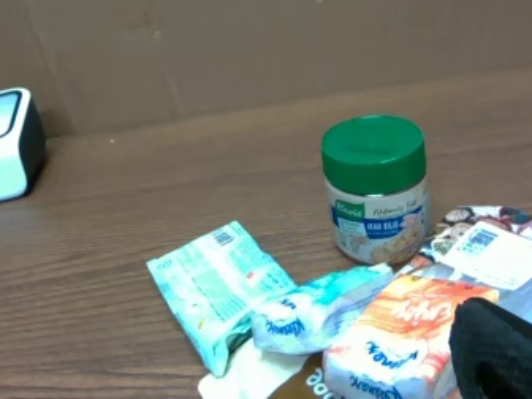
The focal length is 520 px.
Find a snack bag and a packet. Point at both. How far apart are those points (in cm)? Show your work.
Snack bag: at (390, 372), depth ≈ 20.6 cm
Packet: at (217, 276), depth ≈ 34.4 cm
Difference in the image plane ≈ 6.7 cm
Depth difference = 34.4 − 20.6 = 13.8 cm
Total distance = √(difference in the image plane² + depth difference²) = √(6.7² + 13.8²) = 15.3 cm
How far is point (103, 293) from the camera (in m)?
0.387
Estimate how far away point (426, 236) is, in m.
0.342
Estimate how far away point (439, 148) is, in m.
0.458
